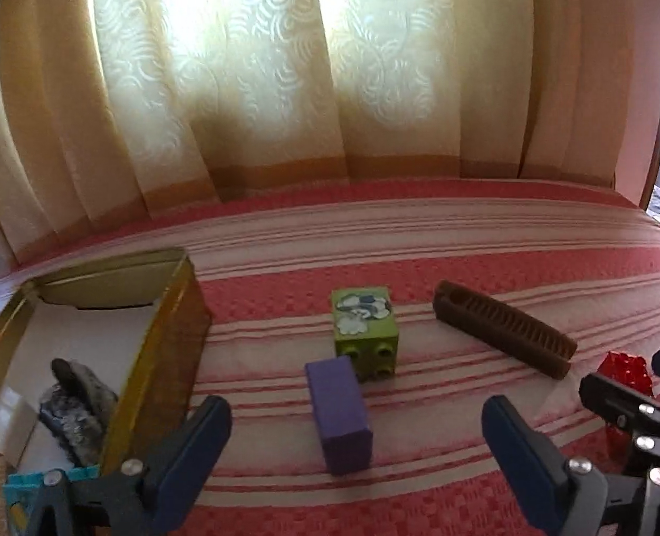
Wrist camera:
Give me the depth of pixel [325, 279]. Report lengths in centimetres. Roughly 23.7 cm.
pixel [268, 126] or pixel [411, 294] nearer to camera Pixel [411, 294] is closest.
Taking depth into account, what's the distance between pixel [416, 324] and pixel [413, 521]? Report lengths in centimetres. approx 11.9 cm
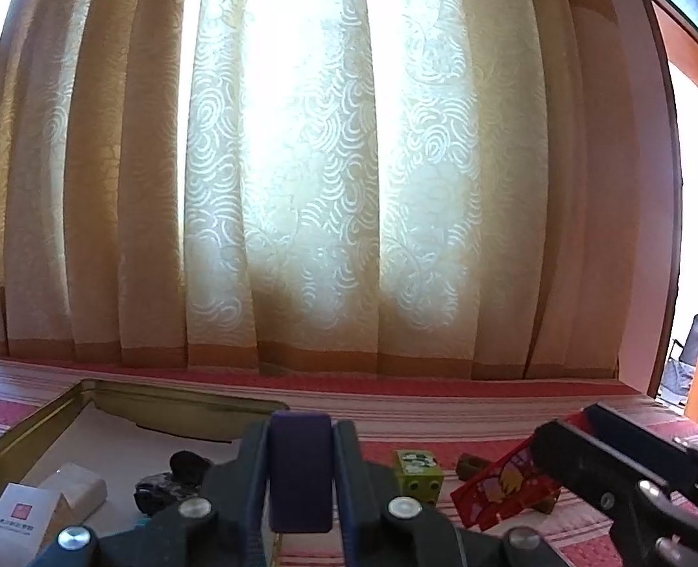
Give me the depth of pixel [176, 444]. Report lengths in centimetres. Roughly 29.2 cm.
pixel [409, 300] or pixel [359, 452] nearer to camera Pixel [359, 452] is closest.
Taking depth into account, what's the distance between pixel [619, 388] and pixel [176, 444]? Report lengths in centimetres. approx 71.5 cm
